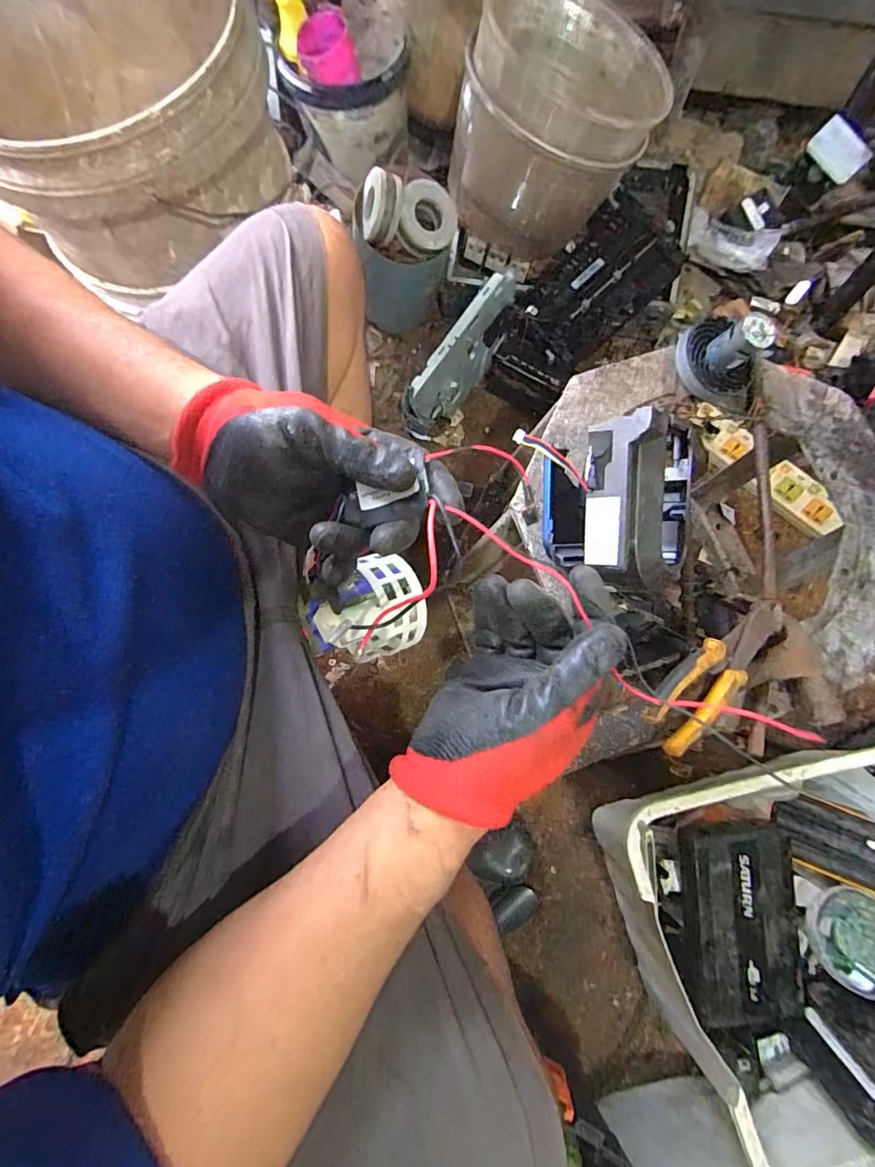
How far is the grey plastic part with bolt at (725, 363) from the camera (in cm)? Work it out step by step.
Endpoints: (676, 343), (774, 343)
Actual size ≈ 10.1 cm
Apparent size = 774 − 676 = 98 px
Focal length ≈ 490 px
Depth = focal length × actual size / apparent size = 490 × 10.1 / 98 = 50.5 cm
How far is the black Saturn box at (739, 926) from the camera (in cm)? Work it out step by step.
Endpoints: (731, 821), (747, 1030)
Actual size ≈ 21.6 cm
Apparent size = √((747 − 731)² + (1030 − 821)²) = 210 px
Depth = focal length × actual size / apparent size = 490 × 21.6 / 210 = 50.4 cm
